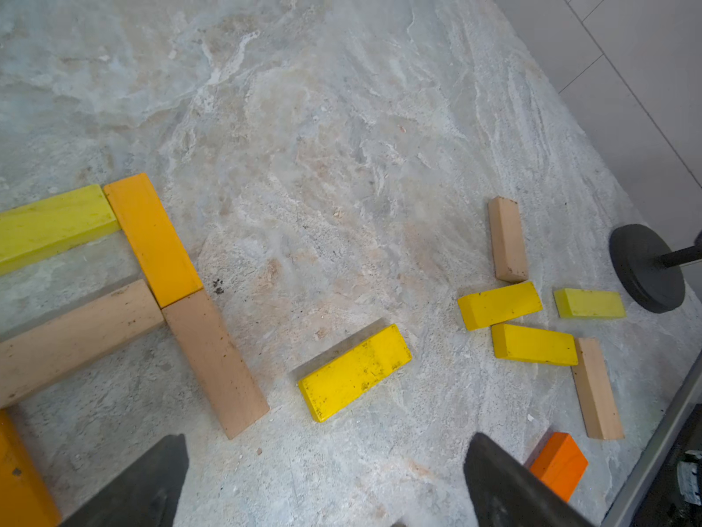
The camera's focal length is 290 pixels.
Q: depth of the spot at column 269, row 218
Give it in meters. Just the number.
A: 0.240
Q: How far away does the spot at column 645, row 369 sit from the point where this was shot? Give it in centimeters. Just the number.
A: 36.8
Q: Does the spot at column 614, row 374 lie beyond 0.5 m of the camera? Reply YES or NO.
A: NO
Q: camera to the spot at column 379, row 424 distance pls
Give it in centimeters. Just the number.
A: 22.3
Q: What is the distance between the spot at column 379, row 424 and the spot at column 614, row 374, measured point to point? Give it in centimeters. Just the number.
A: 29.2
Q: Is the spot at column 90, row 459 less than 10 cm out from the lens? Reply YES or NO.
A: NO
